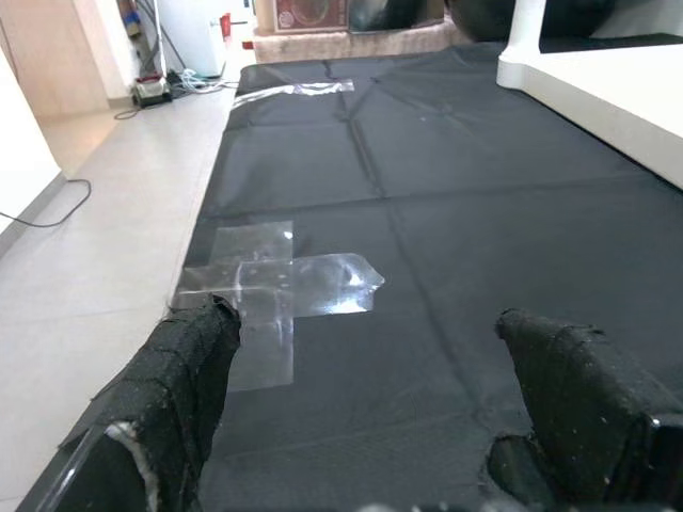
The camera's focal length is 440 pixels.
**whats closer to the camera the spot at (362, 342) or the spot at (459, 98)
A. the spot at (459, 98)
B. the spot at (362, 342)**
B. the spot at (362, 342)

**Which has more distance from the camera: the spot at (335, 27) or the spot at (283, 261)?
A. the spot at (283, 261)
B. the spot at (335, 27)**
B. the spot at (335, 27)

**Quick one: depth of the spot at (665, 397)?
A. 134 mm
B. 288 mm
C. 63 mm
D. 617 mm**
C. 63 mm

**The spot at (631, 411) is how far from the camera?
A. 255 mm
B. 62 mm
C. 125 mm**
B. 62 mm

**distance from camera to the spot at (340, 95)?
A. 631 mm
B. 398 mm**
A. 631 mm

